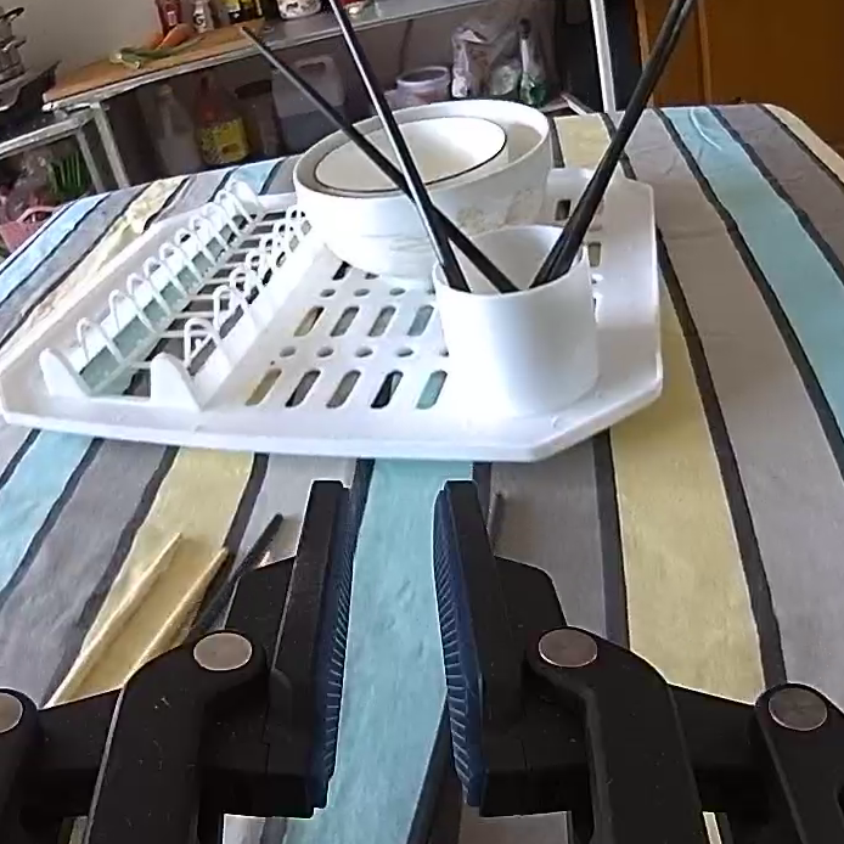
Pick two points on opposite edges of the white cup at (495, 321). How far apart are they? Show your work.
Real size ≈ 6.4 cm
Edges: (442, 326), (593, 314)
Size in pixels = √((593 - 442)² + (326 - 314)²) = 151 px
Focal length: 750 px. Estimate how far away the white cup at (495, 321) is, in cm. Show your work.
Distance from the camera = focal length · real size / size in pixels = 750 · 6.4 / 151 = 31.8 cm
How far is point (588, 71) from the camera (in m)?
1.626
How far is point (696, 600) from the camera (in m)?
0.232
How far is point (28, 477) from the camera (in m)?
0.368
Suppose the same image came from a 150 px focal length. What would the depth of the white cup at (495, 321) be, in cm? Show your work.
Distance from the camera = focal length · real size / size in pixels = 150 · 6.4 / 151 = 6.4 cm
